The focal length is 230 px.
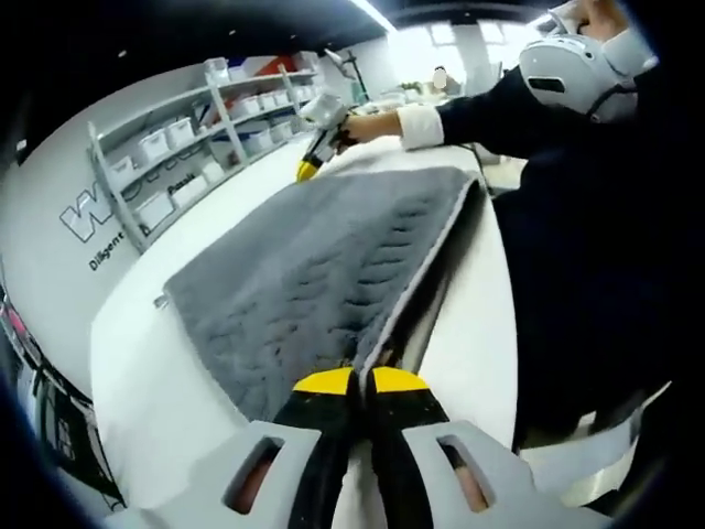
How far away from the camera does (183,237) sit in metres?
0.541

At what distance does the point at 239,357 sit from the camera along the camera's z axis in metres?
0.147

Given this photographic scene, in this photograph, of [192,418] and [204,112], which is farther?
[204,112]

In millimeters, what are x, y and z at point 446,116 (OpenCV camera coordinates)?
(171, -279, 355)

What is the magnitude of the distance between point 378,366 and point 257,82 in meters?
3.772

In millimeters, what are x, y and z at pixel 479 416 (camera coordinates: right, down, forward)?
(58, 72, 82)

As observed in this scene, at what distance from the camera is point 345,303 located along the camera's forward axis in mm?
157

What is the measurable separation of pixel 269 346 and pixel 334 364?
55mm

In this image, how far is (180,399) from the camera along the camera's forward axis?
0.433 ft

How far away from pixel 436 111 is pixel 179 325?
0.545 meters

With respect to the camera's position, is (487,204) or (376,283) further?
(487,204)

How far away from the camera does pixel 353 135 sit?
419 mm

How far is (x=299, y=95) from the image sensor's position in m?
3.154

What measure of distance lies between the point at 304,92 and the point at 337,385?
4551 millimetres

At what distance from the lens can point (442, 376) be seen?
0.106 m

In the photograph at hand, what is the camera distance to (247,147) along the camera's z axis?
9.117 ft
